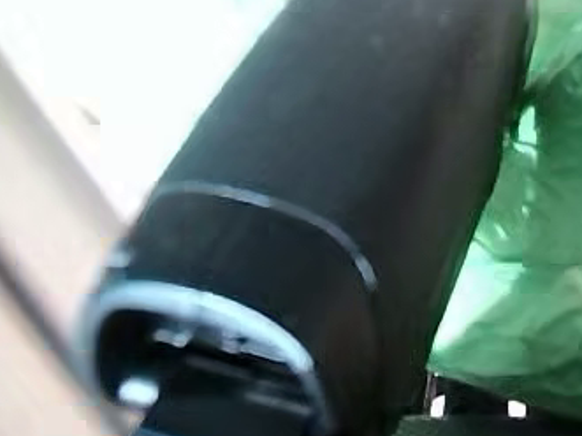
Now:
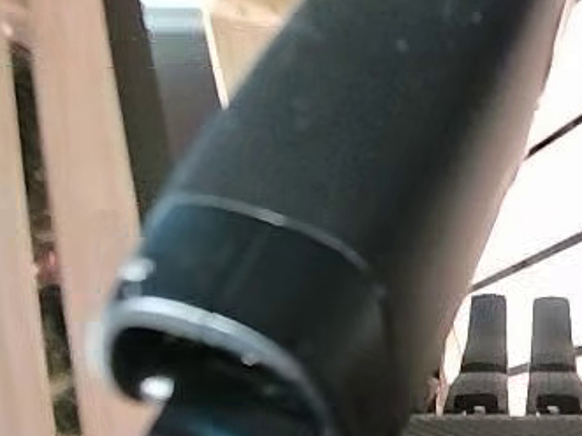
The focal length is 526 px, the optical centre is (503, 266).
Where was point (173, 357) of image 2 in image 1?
on the gripper
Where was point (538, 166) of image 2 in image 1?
hidden
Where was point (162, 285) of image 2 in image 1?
on the gripper
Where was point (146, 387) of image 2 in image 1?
on the gripper
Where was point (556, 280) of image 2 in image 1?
hidden
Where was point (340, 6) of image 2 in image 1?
on the gripper
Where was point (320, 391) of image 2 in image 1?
on the gripper
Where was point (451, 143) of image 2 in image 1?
on the gripper
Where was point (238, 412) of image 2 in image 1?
on the gripper
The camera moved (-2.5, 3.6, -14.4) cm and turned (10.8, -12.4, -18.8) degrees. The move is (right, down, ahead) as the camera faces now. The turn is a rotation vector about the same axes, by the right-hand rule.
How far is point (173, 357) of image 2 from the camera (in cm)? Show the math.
Same point in image 1: it moves with the camera, so can't triangulate
Depth ≈ 5.4 cm
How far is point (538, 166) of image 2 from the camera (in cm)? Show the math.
Same point in image 1: hidden, so can't triangulate
Depth ≈ 37.4 cm
